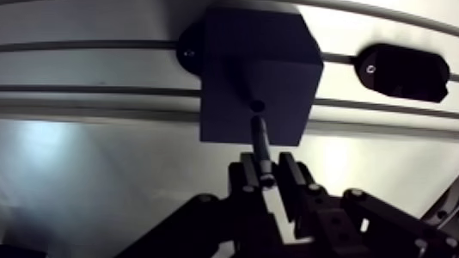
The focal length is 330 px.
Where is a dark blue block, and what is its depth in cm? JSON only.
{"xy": [258, 71], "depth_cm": 19.5}
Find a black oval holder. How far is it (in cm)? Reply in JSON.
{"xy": [404, 71], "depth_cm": 23.8}
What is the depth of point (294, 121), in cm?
22.3
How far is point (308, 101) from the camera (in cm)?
20.9
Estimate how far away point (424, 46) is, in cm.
24.3
